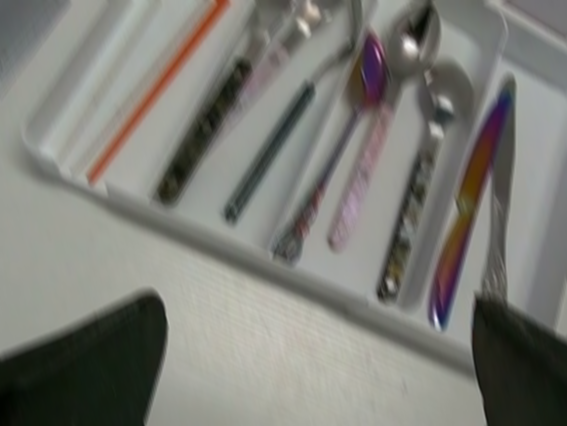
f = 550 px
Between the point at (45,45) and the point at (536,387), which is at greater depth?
The point at (45,45).
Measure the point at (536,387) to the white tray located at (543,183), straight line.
Approx. 39.1 centimeters.
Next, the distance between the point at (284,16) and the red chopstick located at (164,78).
Approx. 9.8 centimeters.
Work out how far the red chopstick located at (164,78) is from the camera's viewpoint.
Approx. 39.8 centimeters.
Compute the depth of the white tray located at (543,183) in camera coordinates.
Approx. 44.1 centimeters.
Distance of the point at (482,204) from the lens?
Approx. 42.1 centimeters.
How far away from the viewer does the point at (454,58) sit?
Approx. 45.5 centimeters.
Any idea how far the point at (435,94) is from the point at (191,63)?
Approx. 18.7 centimeters.
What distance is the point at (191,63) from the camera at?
Approx. 40.5 centimeters.
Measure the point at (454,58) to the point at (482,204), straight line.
Approx. 12.7 centimeters.
